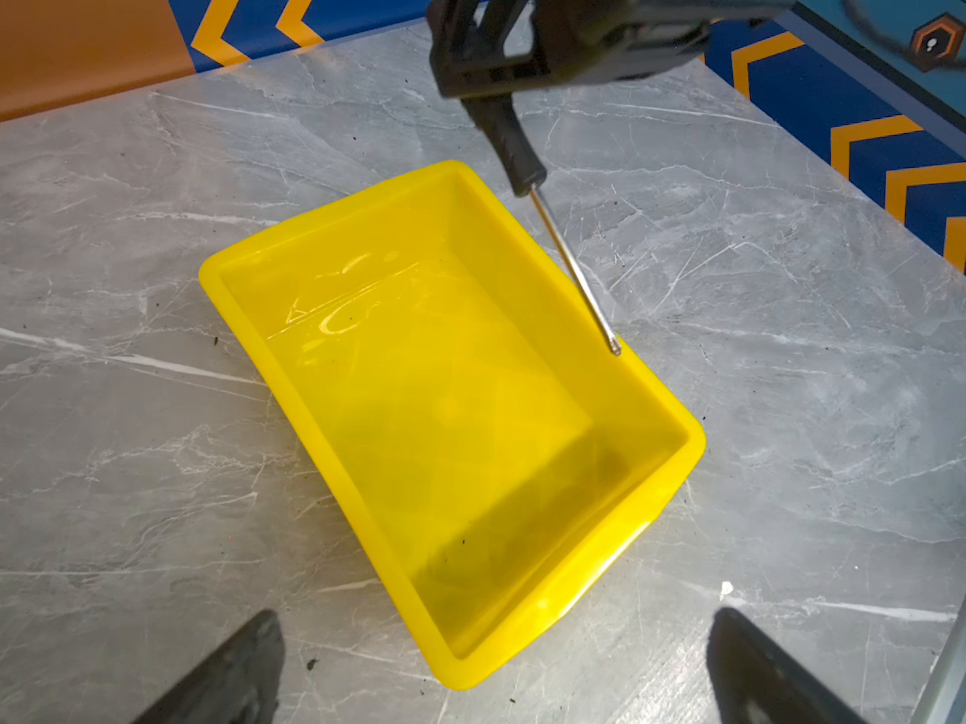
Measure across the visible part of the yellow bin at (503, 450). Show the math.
True size ≈ 24.5 cm
Opposite edges: (355, 194), (589, 587)
Size in the image = √((589 − 355)² + (587 − 194)²) = 457 px
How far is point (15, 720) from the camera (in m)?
0.200
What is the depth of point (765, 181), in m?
0.479
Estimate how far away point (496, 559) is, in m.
0.262
